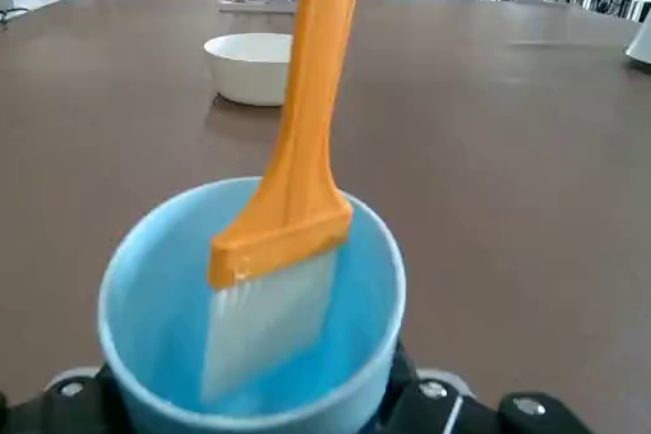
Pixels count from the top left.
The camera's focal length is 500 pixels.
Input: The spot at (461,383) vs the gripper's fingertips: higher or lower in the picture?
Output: Lower
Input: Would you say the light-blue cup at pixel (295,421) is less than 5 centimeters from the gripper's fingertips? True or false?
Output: False
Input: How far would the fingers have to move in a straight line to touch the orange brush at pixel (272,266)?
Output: 2.1 inches
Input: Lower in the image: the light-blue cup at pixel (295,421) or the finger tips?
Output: The light-blue cup at pixel (295,421)
